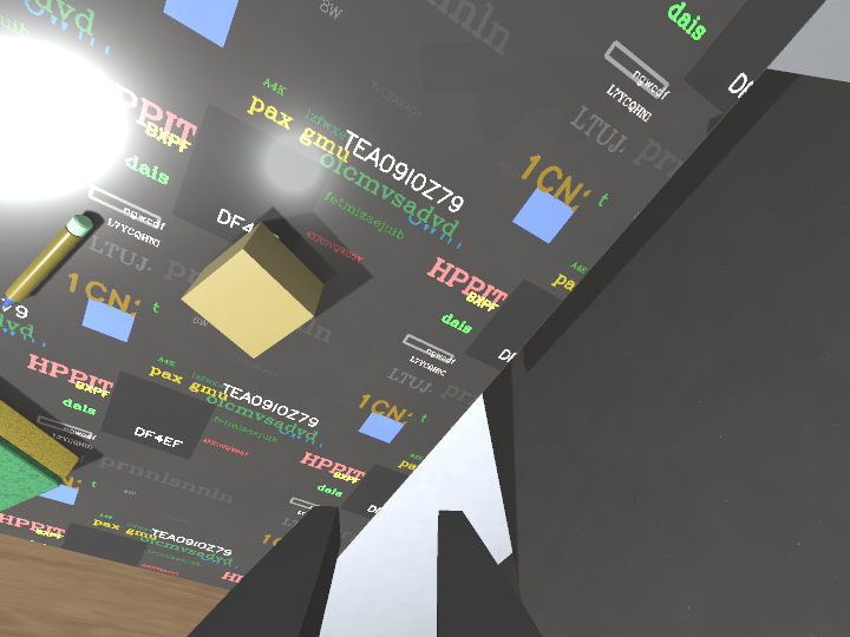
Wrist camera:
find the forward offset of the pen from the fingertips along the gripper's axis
The pen is 6.5 in ahead.
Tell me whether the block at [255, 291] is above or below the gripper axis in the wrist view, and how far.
Jog 0.5 in up.
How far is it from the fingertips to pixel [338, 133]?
About 7.8 in.
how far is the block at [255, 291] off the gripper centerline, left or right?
I'd say 3.4 in left.
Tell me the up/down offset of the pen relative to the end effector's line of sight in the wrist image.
Should be 1.0 in up.
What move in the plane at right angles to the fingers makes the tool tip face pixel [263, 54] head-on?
Approximately 2.9 in left and 5.0 in up.
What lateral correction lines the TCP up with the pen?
8.3 in left or so.
